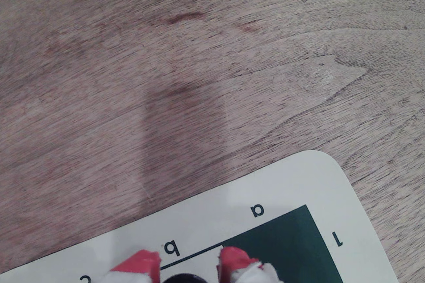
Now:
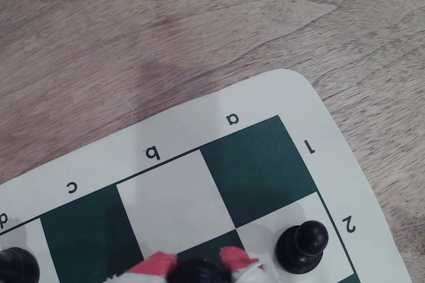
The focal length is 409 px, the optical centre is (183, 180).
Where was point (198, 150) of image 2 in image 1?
[220, 246]
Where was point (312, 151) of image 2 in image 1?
[340, 244]
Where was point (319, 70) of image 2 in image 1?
[350, 149]
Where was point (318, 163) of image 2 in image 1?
[346, 257]
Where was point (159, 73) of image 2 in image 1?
[177, 154]
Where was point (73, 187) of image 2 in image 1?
[87, 281]
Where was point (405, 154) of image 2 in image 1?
out of view
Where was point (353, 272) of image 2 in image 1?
out of view
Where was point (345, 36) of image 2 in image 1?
[376, 106]
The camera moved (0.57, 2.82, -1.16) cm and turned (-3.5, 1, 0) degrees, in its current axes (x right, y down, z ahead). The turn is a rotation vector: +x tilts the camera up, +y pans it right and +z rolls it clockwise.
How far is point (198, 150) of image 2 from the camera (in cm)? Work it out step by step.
Match in image 1: (220, 246)
Lens distortion: small
Corrected for the turn = (220, 246) rotated by (3.5, -1, 0) degrees = (213, 221)
Shift in y = 221 - 150 = 71 px
Pixels from centre = 221 - 180 = 41 px
Depth = (focal length * move down - pixels from centre * move ahead) / shift = (409 * 2.82 - 41 * (-1.16)) / 71 = (1153.38 - (-47.56)) / 71 = 1200.94 / 71 = 16.9 cm
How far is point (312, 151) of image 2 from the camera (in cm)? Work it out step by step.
Match in image 1: (340, 244)
Lens distortion: too large to triangulate
Estimated depth ~ 16.3 cm
